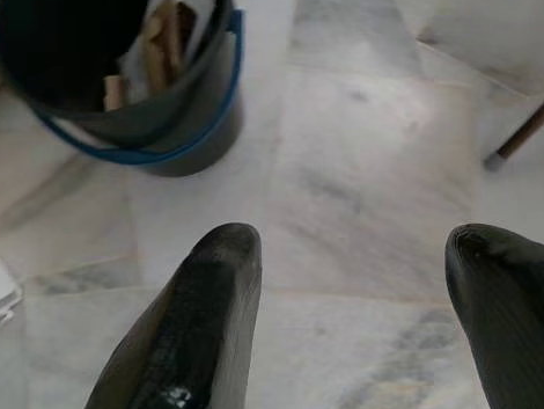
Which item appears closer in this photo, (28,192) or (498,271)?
(498,271)

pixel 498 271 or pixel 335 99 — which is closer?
pixel 498 271

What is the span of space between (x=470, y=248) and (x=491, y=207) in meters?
0.746

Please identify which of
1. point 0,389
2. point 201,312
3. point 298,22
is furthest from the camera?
point 298,22

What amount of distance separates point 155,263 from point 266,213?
0.195 metres

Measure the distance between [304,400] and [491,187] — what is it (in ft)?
1.490

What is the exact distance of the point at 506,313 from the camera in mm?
73

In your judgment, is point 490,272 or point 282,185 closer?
point 490,272

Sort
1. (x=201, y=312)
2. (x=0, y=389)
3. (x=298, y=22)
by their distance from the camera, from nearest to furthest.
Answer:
(x=201, y=312), (x=0, y=389), (x=298, y=22)

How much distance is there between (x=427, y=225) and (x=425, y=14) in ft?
1.306

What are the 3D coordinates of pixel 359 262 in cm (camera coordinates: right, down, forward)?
(13.4, 9.0, 72.6)

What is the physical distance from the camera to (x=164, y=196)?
0.790 meters

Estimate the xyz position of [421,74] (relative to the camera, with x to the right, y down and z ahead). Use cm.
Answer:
(26.3, -22.8, 82.5)

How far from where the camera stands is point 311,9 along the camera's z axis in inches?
34.07

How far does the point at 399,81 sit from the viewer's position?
0.822 m

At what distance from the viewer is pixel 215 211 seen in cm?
76.9

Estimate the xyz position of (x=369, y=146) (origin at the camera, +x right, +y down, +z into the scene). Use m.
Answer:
(0.162, -0.097, 0.784)

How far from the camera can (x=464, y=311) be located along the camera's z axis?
0.303ft

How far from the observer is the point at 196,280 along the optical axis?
0.222ft

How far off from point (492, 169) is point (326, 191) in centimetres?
28.4

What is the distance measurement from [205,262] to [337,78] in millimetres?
795

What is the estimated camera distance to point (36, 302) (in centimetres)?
75.6

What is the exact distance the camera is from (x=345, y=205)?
0.754m
